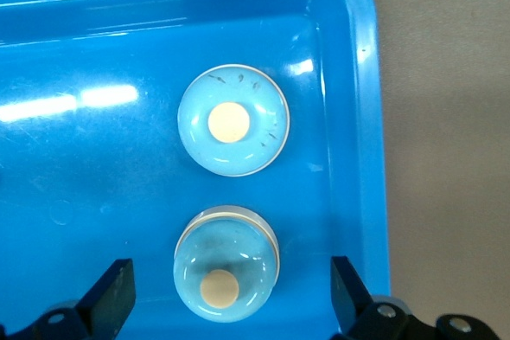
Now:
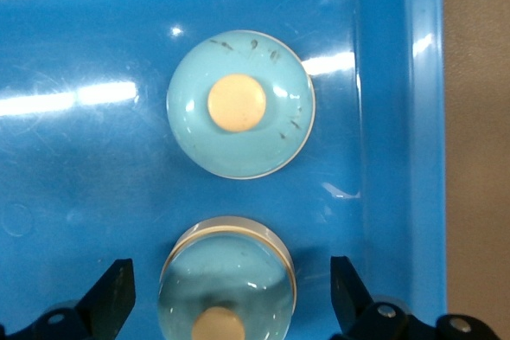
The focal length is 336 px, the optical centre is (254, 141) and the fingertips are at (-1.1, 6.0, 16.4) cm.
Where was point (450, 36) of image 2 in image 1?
[393, 62]
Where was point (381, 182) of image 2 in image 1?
[341, 172]
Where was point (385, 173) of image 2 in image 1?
[343, 165]
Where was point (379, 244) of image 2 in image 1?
[342, 219]
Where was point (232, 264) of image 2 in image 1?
[228, 240]
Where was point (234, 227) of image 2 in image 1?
[230, 213]
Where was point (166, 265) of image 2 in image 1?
[180, 242]
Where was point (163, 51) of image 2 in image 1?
[173, 78]
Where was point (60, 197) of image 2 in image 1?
[95, 194]
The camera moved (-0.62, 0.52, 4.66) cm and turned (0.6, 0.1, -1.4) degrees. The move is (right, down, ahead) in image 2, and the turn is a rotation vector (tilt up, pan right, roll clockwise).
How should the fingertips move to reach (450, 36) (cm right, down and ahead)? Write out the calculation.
Match in image 1: (393, 62)
Lens distortion: small
Without the rotation = (393, 62) rotated by (-0.6, -0.1, 1.4) degrees = (394, 69)
Shift in x = 394 - 450 = -56 px
Pixels from centre = 394 - 254 = 140 px
Depth = (focal length * move right - pixels from centre * move ahead) / shift = (336 * (-0.62) - 140 * 4.66) / (-56) = (-208.32 - 652.4) / (-56) = -860.72 / (-56) = 15.4 cm
Right of the camera = (x - centre x) * depth / focal length = (450 - 254) * 15.4 / 336 = 9.0 cm
Down from the camera = (y - centre y) * depth / focal length = (36 - 141) * 15.4 / 336 = -4.8 cm
From the fingertips = (right, down, depth) - fingertips = (9.0, -4.8, 15.4) - (-1.1, 6.0, 16.4) = (10.1, -10.8, -1.0) cm
Between the fingers? no
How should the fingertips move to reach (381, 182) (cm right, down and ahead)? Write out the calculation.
Match in image 1: (341, 172)
Lens distortion: small
Without the rotation = (341, 172) rotated by (-0.6, -0.1, 1.4) degrees = (340, 178)
Shift in x = 340 - 381 = -41 px
Pixels from centre = 340 - 254 = 86 px
Depth = (focal length * move right - pixels from centre * move ahead) / shift = (336 * (-0.62) - 86 * 4.66) / (-41) = (-208.32 - 400.76) / (-41) = -609.08 / (-41) = 14.9 cm
Right of the camera = (x - centre x) * depth / focal length = (381 - 254) * 14.9 / 336 = 5.6 cm
Down from the camera = (y - centre y) * depth / focal length = (182 - 141) * 14.9 / 336 = 1.8 cm
From the fingertips = (right, down, depth) - fingertips = (5.6, 1.8, 14.9) - (-1.1, 6.0, 16.4) = (6.7, -4.2, -1.5) cm
Between the fingers? no
